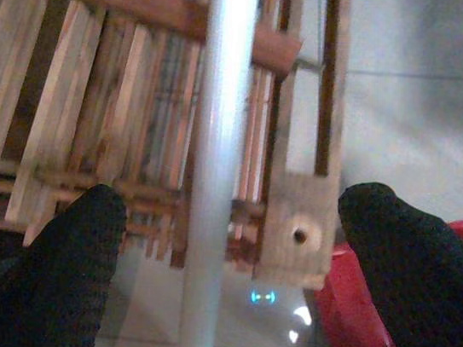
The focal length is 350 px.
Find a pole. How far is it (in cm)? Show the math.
Location: (226, 101)
Opposite edges: (194, 175), (234, 179)
Size in the image = sqrt((234 - 194)^2 + (179 - 175)^2) = 40 px
Physical size ≈ 1.8 cm
Distance = focal length * physical size / size in the image = 350 * 1.8 / 40 = 15.8 cm
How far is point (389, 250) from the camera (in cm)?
7.6
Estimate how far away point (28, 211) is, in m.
0.182
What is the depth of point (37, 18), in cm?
21.9
